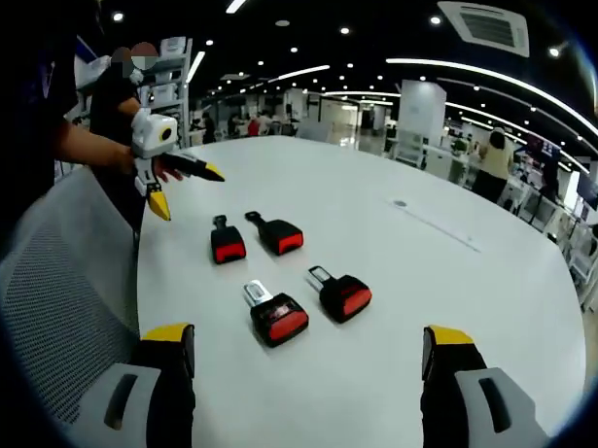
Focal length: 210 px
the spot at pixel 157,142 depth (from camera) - 26.5 centimeters
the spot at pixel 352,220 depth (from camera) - 44.1 centimeters
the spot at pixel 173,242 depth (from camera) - 34.7 centimeters
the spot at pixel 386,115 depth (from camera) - 522.7 centimeters
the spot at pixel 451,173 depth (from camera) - 206.3 centimeters
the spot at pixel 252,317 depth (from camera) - 20.8 centimeters
